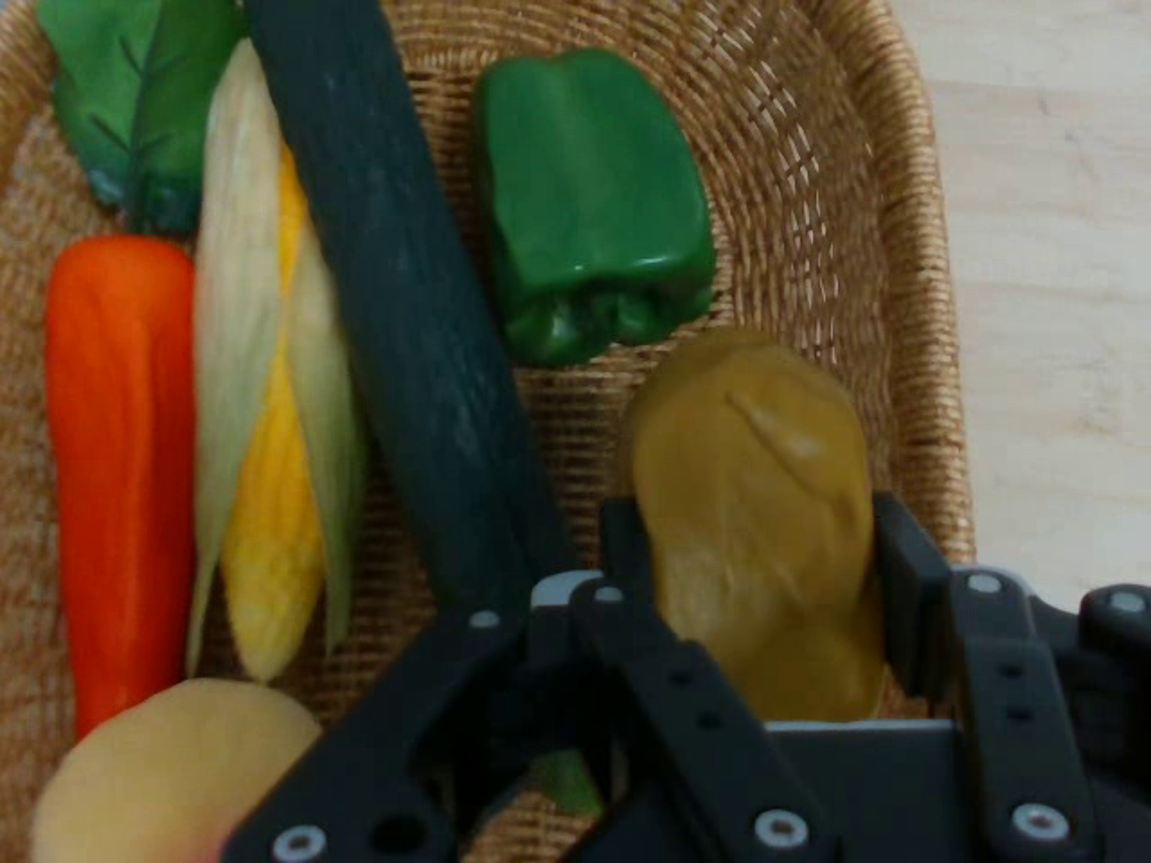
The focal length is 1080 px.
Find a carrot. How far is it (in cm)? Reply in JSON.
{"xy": [119, 448], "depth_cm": 29.3}
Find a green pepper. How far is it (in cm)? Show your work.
Pixel: (585, 198)
Edge pixels: (568, 53), (616, 344)
Size in the image = √((616 − 568)² + (344 − 53)²) = 295 px
Real size ≈ 8.2 cm
Depth = focal length × real size ÷ size in the image = 1080 × 8.2 ÷ 295 = 30.0 cm
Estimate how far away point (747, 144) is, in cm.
34.6
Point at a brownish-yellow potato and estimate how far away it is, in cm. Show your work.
Pixel: (767, 520)
Edge pixels: (647, 536), (873, 516)
Size in the image = √((873 − 647)² + (536 − 516)²) = 227 px
Real size ≈ 3.8 cm
Depth = focal length × real size ÷ size in the image = 1080 × 3.8 ÷ 227 = 18.1 cm
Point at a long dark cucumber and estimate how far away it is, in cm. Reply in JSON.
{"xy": [407, 342], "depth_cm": 27.1}
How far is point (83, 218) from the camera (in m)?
0.327
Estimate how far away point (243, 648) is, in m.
0.294
